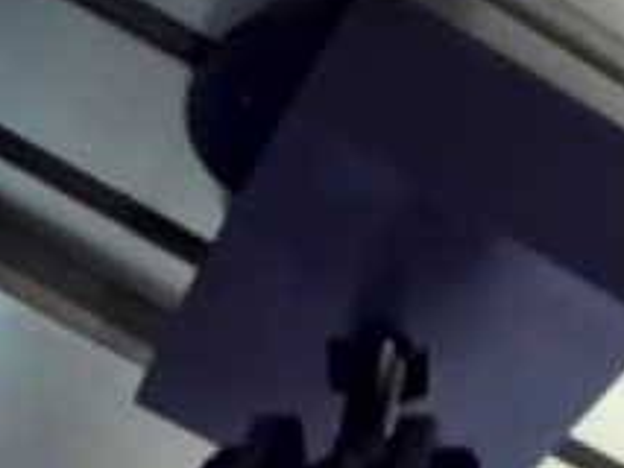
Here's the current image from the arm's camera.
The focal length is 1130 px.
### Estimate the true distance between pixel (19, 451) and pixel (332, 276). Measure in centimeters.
16.7 cm

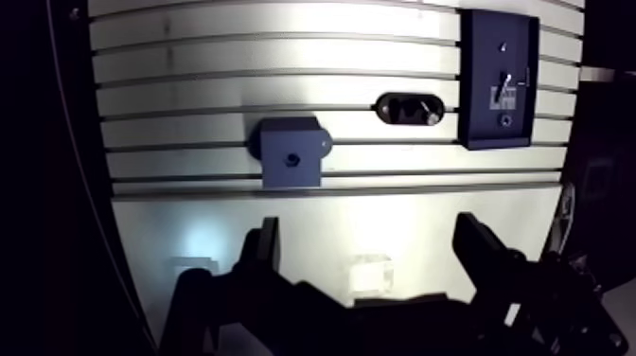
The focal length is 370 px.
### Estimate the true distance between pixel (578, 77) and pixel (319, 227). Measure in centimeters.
53.4 cm

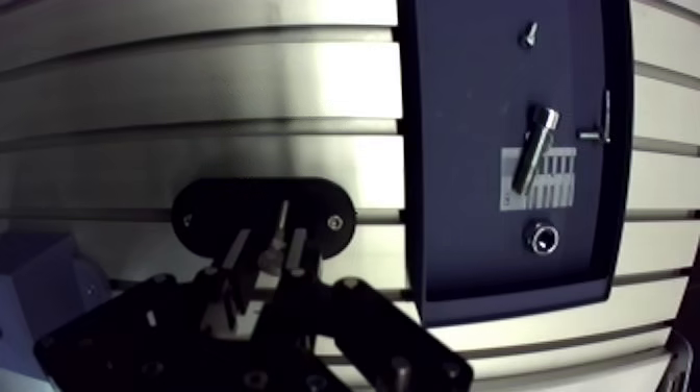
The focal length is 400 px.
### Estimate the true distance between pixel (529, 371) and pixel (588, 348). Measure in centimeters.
5.3 cm

